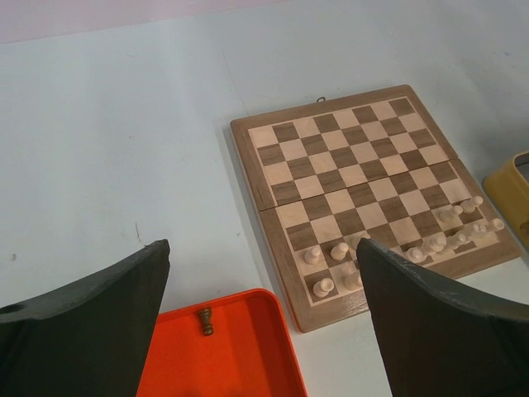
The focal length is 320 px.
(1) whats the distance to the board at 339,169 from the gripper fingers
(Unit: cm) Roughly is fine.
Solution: 29
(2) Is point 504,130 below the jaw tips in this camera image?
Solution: no
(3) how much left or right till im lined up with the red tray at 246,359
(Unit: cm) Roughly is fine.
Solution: left by 2
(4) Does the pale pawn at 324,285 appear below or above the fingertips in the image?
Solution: below
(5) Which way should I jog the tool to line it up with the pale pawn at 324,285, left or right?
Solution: right
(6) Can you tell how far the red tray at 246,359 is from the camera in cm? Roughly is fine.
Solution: 34
